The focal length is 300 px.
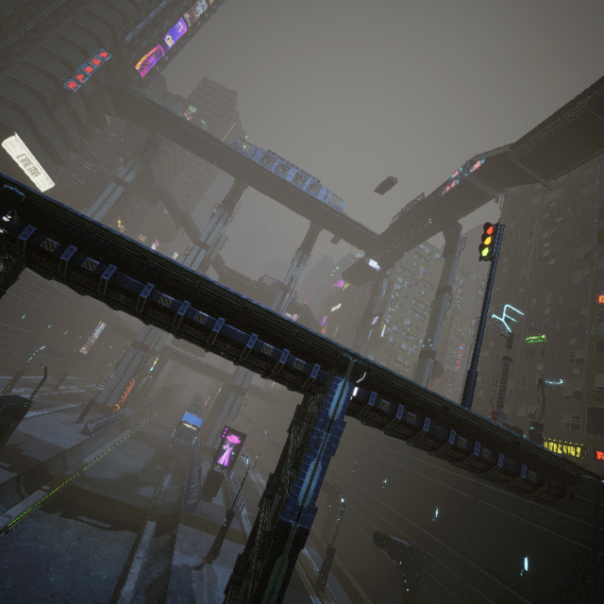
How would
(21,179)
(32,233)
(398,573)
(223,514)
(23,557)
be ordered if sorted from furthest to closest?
(21,179)
(223,514)
(398,573)
(23,557)
(32,233)

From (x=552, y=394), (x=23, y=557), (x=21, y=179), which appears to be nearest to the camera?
(x=23, y=557)

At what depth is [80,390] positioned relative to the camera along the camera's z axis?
4866cm

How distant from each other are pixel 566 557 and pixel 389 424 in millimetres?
10321

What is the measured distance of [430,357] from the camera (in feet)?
115

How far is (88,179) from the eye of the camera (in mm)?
57812

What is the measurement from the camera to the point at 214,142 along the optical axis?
47.6 m

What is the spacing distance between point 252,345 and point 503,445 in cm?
1183

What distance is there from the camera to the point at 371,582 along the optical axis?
22.4 metres

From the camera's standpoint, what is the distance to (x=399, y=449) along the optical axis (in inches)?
1025

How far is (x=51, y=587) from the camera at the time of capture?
12930mm

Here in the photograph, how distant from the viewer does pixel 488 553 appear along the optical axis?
16.4m

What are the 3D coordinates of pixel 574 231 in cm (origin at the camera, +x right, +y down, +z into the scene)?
(3062, -791, 3397)

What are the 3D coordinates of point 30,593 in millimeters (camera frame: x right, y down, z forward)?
(-11020, 11825, 12266)

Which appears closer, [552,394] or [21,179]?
[552,394]

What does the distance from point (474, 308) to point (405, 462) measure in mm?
65986

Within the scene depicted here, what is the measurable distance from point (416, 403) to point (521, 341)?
2616cm

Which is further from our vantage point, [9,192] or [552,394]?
[552,394]

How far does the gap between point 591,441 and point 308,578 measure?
2323 cm

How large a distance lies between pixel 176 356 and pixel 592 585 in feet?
200

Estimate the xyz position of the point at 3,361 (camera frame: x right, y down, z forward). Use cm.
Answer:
(-3576, 717, 3616)

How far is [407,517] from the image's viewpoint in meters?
22.5

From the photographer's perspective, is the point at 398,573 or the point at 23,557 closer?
the point at 23,557
